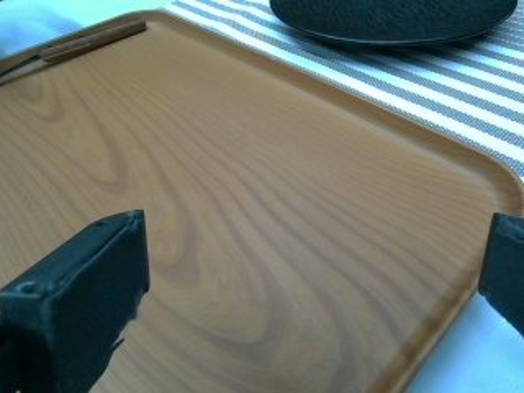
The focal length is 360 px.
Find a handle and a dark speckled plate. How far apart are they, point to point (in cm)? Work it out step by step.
Handle: at (64, 51), depth ≈ 30.9 cm
Dark speckled plate: at (356, 22), depth ≈ 30.6 cm
Offset in the image plane ≈ 25.6 cm
Depth offset = 30.9 - 30.6 = 0.3 cm
Total distance = √(offset in the image plane² + depth offset²) = √(25.6² + 0.3²) = 25.6 cm
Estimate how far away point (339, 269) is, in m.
0.15
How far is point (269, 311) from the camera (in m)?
0.14
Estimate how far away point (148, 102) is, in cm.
25.4
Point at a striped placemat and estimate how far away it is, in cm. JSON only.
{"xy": [518, 89], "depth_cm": 24.1}
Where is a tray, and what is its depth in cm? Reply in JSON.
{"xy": [318, 205], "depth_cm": 17.8}
